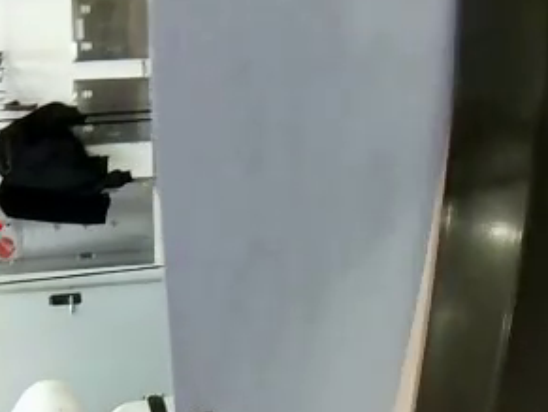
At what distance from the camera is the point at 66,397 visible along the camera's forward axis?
0.966 meters

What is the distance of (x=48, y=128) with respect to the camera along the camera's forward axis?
404.3 centimetres

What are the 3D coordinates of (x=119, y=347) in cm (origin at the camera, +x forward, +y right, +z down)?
(482.0, -112.7, 103.5)

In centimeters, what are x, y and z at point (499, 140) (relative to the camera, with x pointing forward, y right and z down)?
(23.3, 8.1, -2.4)

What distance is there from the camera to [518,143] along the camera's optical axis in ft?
0.759

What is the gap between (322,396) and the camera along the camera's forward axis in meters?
0.157

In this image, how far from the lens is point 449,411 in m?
0.264

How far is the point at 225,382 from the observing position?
0.134m

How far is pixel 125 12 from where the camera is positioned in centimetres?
417.7

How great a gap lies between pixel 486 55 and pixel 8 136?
13.613 feet

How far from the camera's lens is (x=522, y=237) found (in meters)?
0.239

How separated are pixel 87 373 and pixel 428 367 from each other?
4.910 metres

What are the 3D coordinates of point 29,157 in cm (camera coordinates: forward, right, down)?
(400.2, -150.2, -31.8)

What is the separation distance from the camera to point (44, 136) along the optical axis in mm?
4030
